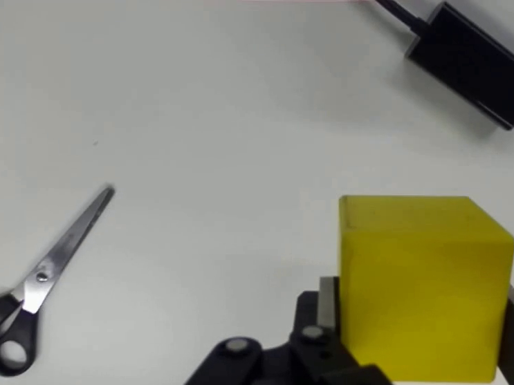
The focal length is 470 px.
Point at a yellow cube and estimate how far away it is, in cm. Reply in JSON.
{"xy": [425, 305], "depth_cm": 14.3}
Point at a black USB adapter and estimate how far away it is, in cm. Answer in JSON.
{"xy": [478, 66], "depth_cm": 21.3}
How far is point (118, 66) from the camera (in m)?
0.228
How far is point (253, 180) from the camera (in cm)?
25.0
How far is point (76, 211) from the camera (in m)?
0.258
